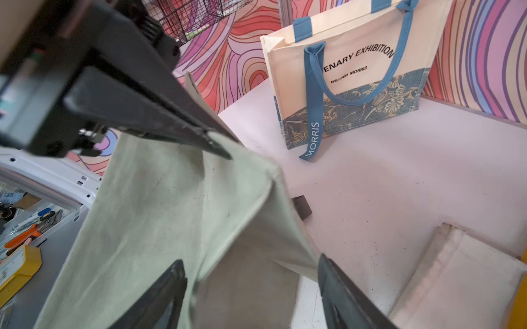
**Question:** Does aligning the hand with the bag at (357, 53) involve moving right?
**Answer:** yep

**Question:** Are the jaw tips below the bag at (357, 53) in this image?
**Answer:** yep

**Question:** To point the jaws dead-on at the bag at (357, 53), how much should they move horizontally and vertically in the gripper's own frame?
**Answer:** right: 210 mm, up: 110 mm

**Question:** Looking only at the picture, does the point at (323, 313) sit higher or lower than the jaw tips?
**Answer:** lower

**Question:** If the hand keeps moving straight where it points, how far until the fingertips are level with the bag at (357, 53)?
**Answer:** approx. 378 mm

